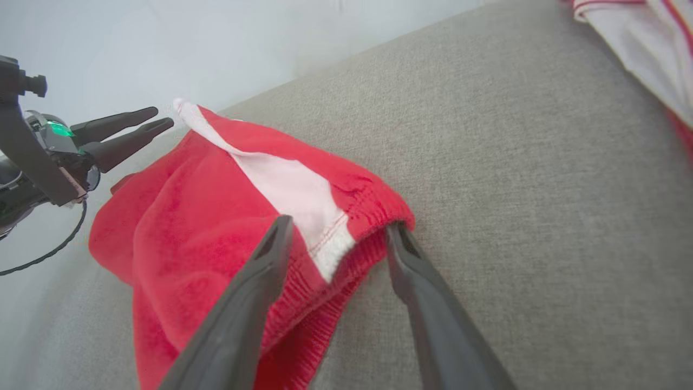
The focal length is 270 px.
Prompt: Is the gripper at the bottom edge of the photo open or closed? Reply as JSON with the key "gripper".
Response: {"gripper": "open"}

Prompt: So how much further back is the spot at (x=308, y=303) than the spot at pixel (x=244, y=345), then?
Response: 5.0 centimetres

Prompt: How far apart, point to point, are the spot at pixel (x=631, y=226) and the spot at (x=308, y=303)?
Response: 12.9 centimetres

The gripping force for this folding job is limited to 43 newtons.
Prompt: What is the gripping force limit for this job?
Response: 43 newtons

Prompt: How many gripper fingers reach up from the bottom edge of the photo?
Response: Two gripper fingers reach up from the bottom edge.

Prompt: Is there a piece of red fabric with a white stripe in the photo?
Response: Yes, there is a red piece of fabric with a white stripe.

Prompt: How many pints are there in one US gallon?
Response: There are 8 pints in one US gallon.

